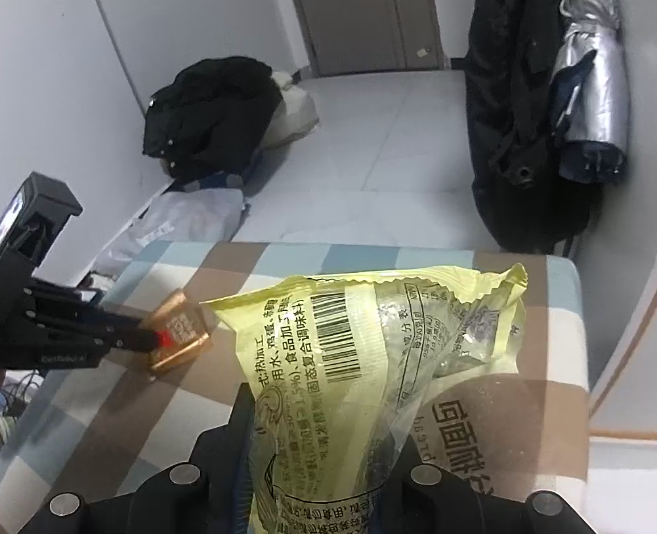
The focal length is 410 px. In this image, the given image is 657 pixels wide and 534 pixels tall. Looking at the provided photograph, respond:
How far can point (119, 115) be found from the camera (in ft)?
3.843

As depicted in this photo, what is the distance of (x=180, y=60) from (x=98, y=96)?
47.5cm

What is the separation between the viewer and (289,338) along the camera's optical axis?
8.9 centimetres

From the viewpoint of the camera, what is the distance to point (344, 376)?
8.5 centimetres

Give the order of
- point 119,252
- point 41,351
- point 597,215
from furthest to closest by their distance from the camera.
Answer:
1. point 119,252
2. point 597,215
3. point 41,351

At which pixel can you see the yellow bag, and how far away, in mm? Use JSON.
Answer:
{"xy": [361, 361], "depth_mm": 85}

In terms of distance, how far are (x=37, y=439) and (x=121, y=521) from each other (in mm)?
305

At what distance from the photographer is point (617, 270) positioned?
34.3 centimetres

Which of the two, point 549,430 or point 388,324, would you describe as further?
point 549,430

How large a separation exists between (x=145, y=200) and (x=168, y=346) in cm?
119.5

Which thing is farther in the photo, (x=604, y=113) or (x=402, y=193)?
(x=402, y=193)

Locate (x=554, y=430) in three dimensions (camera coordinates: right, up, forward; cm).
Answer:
(13.4, -9.3, 19.5)

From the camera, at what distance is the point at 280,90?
1.386 meters

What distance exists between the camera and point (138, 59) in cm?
120.9

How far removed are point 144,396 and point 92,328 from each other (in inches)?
2.89

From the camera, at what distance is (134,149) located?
4.122 ft

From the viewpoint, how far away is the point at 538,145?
37.7 centimetres

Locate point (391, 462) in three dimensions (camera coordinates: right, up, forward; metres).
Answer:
(0.015, -0.044, 0.084)
